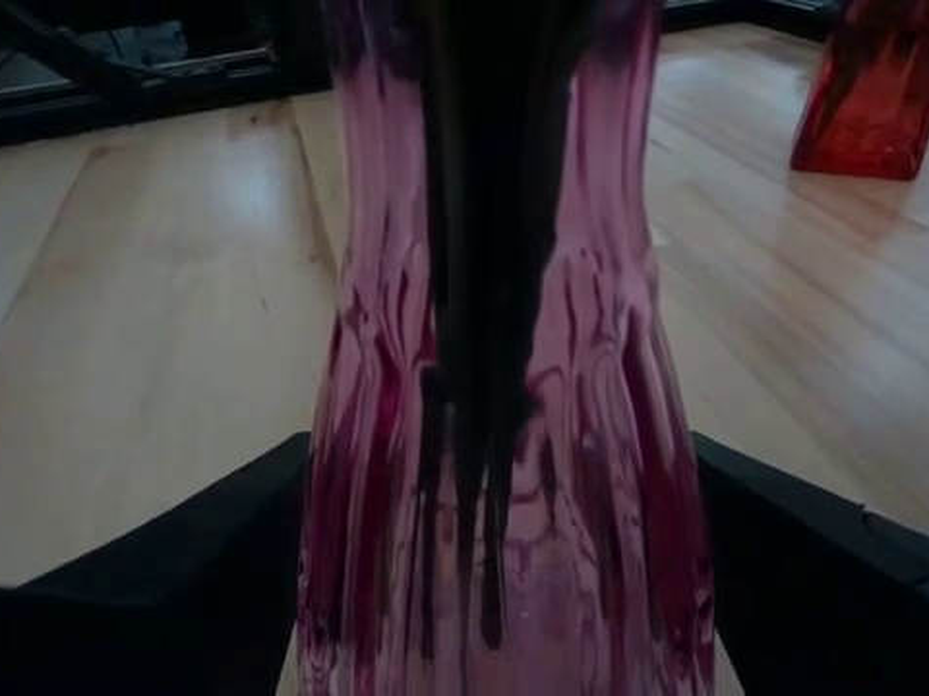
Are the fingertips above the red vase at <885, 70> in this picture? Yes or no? No.
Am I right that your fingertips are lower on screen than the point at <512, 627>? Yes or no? No.
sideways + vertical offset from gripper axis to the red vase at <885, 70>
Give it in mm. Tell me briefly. 179 mm right and 75 mm up, then it's aligned.
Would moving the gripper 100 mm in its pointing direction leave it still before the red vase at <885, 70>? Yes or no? Yes
